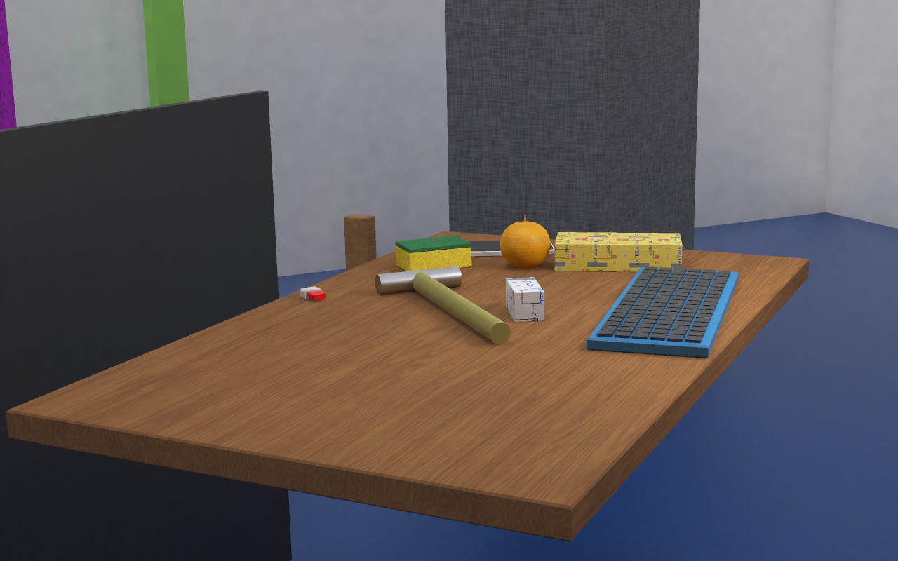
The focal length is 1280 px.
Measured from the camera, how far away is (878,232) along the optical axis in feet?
17.015

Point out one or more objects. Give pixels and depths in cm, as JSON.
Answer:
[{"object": "box", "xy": [525, 299], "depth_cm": 149.8}, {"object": "keyboard", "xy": [666, 313], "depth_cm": 146.7}]

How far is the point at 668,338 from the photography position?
4.479 feet

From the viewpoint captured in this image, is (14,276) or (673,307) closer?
(673,307)

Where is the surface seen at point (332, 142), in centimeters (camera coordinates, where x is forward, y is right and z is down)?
(459.0, -42.0, -49.8)

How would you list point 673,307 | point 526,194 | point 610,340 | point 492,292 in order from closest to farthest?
1. point 610,340
2. point 673,307
3. point 492,292
4. point 526,194

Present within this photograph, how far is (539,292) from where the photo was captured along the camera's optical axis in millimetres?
1498

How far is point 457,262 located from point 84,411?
26.95 inches

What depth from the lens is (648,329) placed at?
139.9 centimetres

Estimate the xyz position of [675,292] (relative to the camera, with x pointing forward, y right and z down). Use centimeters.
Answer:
(156.0, 27.7, 1.5)

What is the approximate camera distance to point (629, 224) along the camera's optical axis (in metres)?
3.392

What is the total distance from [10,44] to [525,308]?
3.062 meters

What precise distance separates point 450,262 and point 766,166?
3940mm

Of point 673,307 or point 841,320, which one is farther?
point 841,320

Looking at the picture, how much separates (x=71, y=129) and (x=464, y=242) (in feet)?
1.836

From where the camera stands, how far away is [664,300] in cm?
152.4

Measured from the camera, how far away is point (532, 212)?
3278mm

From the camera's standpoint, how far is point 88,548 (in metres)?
1.847
